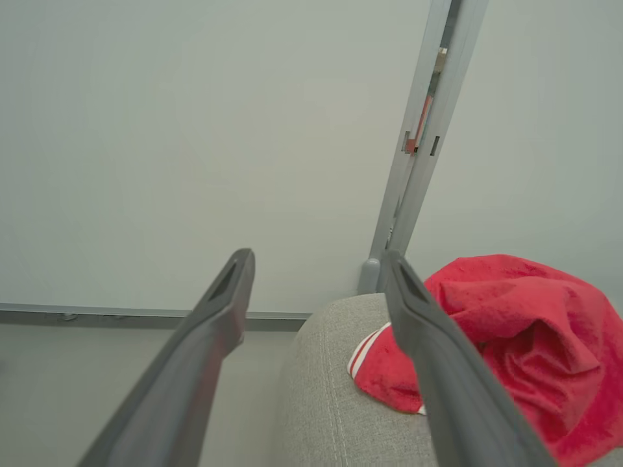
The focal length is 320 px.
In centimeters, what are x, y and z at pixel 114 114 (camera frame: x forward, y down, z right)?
(48.2, -18.6, -30.7)

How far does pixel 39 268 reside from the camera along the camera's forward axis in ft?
1.952

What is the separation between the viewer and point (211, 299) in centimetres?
8.7

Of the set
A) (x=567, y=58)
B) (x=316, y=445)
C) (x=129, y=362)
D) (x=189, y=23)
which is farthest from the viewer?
(x=129, y=362)

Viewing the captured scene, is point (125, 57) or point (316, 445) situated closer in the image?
point (316, 445)

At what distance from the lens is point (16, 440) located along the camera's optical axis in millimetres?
482

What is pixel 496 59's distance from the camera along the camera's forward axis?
50.7 cm

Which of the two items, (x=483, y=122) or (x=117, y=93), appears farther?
(x=483, y=122)

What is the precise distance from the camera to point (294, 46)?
470 millimetres

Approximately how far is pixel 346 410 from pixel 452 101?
1.653ft

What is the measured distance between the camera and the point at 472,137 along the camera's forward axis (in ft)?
1.862

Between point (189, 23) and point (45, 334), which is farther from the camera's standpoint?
point (45, 334)

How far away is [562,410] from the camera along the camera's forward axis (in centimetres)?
19.3

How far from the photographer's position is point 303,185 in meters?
0.578

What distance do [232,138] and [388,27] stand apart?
0.967ft

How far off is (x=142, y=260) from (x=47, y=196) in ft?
0.631

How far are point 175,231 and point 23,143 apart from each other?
0.272 m

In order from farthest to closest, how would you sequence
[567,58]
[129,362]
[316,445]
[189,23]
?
1. [129,362]
2. [567,58]
3. [189,23]
4. [316,445]

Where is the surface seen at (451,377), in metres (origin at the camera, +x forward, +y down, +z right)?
(0.066, 0.030, 0.029)

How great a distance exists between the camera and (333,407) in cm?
27.7

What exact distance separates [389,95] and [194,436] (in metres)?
0.551

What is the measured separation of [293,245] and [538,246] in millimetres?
539

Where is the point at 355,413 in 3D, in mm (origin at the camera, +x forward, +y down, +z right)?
(264, 150, 37)
